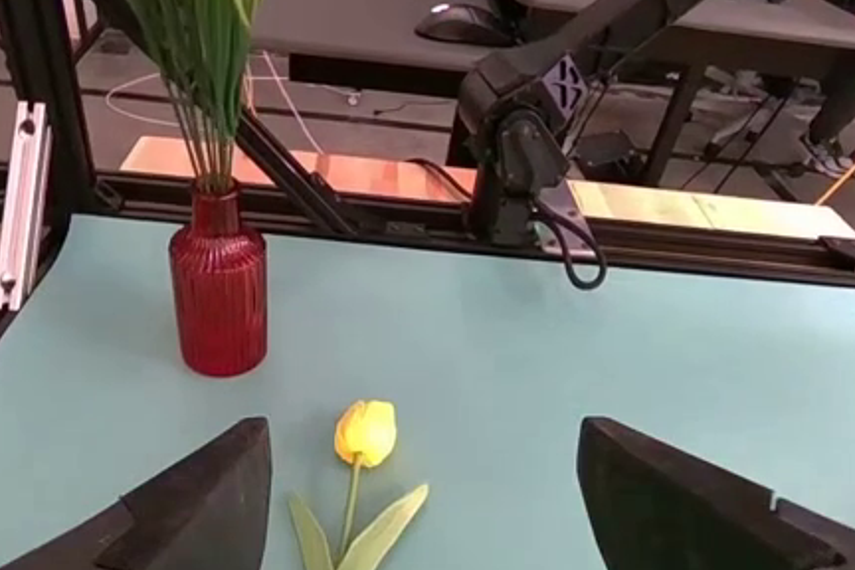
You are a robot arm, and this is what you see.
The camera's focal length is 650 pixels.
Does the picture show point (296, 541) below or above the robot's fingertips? below
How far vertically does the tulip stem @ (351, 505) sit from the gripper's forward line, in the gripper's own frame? down: 0.159 m
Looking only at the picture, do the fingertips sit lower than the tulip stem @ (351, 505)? nope
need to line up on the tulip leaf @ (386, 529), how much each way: left: 0.006 m and down: 0.154 m
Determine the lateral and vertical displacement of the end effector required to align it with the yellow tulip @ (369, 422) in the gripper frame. left: 0.016 m and down: 0.120 m
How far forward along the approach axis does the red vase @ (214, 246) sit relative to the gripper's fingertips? roughly 0.271 m
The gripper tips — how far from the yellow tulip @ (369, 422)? roughly 0.260 m
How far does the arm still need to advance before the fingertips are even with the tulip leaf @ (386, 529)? roughly 0.178 m
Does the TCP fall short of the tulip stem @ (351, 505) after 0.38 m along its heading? nope
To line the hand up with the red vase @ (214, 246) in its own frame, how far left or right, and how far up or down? left: 0.105 m and down: 0.027 m
